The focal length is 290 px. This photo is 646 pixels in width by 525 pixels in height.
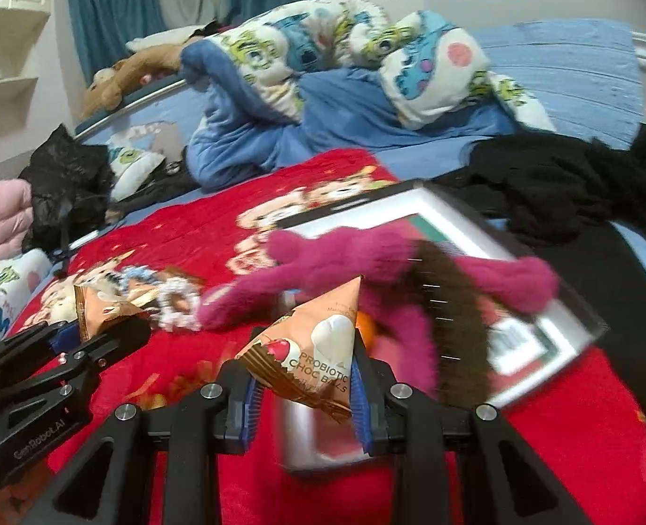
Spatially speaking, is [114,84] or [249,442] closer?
[249,442]

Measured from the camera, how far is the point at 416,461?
5.2 centimetres

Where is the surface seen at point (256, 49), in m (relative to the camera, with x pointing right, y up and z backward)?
(-0.193, 0.659, -0.698)

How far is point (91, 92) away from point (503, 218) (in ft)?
6.031

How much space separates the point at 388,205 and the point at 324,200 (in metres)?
0.153

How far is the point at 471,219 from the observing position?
10.82 inches

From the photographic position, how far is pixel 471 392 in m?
0.110

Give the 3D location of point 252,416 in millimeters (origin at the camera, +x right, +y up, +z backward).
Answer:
(-20, -46, -76)

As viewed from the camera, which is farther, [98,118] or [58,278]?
[98,118]

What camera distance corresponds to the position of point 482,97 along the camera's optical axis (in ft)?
2.250

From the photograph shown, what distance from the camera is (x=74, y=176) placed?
849mm

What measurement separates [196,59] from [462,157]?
2.698 feet

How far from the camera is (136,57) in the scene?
0.919m

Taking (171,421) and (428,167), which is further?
(428,167)

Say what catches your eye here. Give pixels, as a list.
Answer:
- box (555, 319)

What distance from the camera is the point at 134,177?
106.2 cm

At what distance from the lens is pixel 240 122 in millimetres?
810

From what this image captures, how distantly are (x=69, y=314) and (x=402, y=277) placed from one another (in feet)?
1.456
